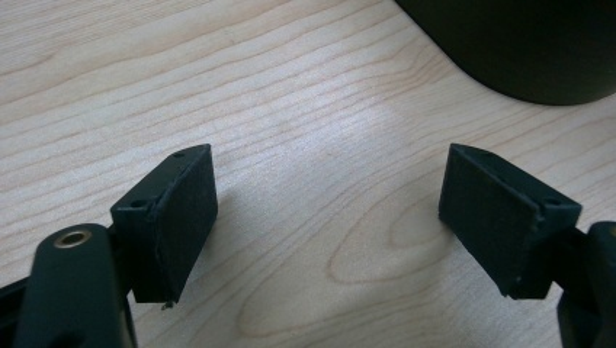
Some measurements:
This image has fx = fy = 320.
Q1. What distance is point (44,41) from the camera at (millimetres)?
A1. 132

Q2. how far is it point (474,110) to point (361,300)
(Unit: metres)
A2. 0.08

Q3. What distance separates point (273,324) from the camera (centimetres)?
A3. 9

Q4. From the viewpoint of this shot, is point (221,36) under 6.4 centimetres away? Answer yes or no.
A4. No

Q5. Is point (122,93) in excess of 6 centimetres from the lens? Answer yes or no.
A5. Yes

